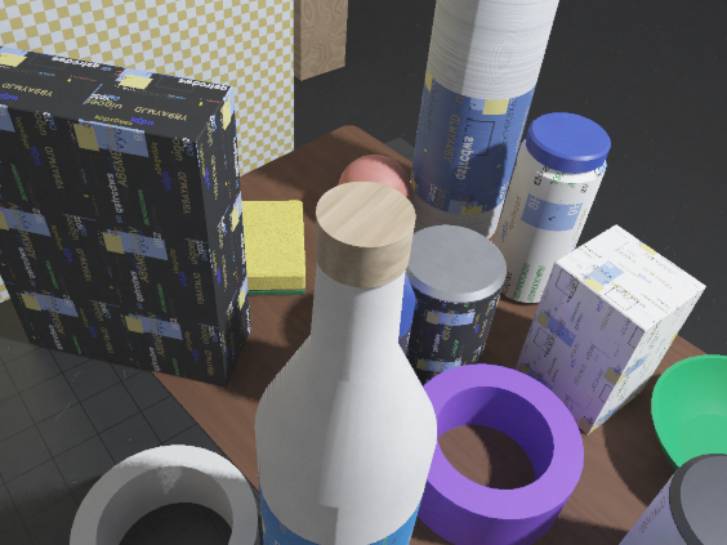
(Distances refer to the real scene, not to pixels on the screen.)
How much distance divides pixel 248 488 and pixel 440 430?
0.487 ft

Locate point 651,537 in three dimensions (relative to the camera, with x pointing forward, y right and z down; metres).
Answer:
(0.383, 0.156, 0.144)

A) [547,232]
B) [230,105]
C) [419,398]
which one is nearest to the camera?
[419,398]

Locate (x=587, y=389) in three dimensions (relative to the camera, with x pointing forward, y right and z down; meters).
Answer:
(0.495, 0.156, 0.082)

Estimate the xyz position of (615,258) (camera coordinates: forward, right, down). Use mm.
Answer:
(474, 168, -9)

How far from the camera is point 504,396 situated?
486 mm

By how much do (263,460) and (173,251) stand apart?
0.190 meters

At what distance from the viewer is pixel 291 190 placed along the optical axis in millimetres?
689

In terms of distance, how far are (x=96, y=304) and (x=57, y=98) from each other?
0.155 metres

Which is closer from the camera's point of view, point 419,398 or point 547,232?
point 419,398

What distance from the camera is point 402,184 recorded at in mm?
620

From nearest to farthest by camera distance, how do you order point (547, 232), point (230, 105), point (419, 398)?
point (419, 398) < point (230, 105) < point (547, 232)

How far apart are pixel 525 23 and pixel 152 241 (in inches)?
11.61

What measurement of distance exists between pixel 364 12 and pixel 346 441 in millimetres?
2318

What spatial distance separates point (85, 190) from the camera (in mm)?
407

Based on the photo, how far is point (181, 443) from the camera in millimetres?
489

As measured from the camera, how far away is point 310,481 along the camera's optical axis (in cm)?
26.5

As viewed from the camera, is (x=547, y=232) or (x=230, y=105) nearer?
(x=230, y=105)

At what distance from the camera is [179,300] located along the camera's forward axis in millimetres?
461

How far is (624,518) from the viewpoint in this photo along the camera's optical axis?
0.472m

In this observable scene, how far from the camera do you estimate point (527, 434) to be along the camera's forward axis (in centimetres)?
49.2

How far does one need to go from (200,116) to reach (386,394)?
0.205 metres
